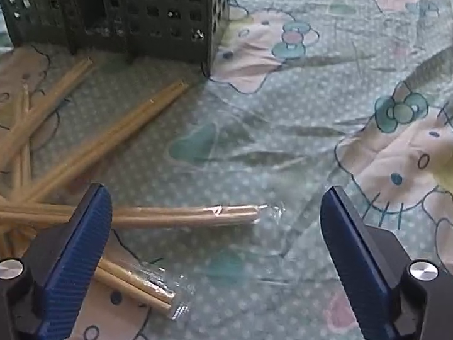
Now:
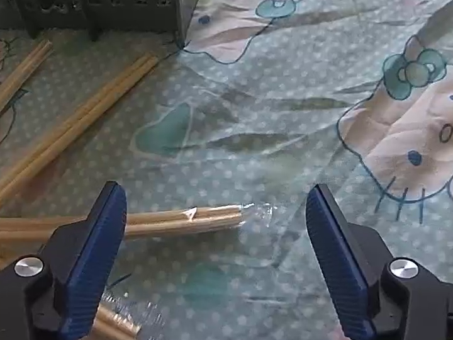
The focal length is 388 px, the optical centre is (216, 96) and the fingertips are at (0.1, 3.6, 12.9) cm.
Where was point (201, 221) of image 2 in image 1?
[224, 217]
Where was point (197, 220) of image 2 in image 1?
[221, 215]
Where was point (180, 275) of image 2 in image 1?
[204, 259]
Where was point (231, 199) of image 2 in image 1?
[248, 201]
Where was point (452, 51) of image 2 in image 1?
[434, 96]
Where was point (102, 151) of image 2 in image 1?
[141, 157]
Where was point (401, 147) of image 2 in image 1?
[386, 169]
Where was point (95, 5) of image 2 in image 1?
[135, 33]
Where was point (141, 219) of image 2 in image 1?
[175, 212]
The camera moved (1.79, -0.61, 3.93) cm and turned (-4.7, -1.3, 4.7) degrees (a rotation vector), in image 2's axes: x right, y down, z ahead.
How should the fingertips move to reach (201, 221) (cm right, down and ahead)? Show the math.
In image 1: (224, 217)
Lens distortion: small
Corrected for the turn = (224, 217) rotated by (4.7, 1.3, -4.7) degrees = (241, 182)
Parallax in x = 241 - 201 = 40 px
Pixels from centre = 241 - 216 = 25 px
Depth = (focal length * move right - pixels from centre * move ahead) / parallax = (388 * 1.79 - 25 * 3.93) / 40 = (694.52 - 98.25) / 40 = 596.27 / 40 = 14.9 cm
Right of the camera ≈ -0.6 cm
Down from the camera ≈ 5.0 cm
Offset = (right, down, depth) - fingertips = (-0.6, 5.0, 14.9) - (0.1, 3.6, 12.9) = (-0.7, 1.4, 2.0) cm
Between the fingers? no
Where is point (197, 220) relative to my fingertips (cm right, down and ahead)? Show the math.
In image 1: (221, 215)
Lens distortion: small
Corrected for the turn = (221, 215) rotated by (4.7, 1.3, -4.7) degrees = (238, 180)
Parallax in x = 238 - 197 = 41 px
Pixels from centre = 238 - 216 = 22 px
Depth = (focal length * move right - pixels from centre * move ahead) / parallax = (388 * 1.79 - 22 * 3.93) / 41 = (694.52 - 86.46) / 41 = 608.06 / 41 = 14.8 cm
Right of the camera ≈ -0.7 cm
Down from the camera ≈ 4.9 cm
Offset = (right, down, depth) - fingertips = (-0.7, 4.9, 14.8) - (0.1, 3.6, 12.9) = (-0.8, 1.3, 1.9) cm
Between the fingers? no
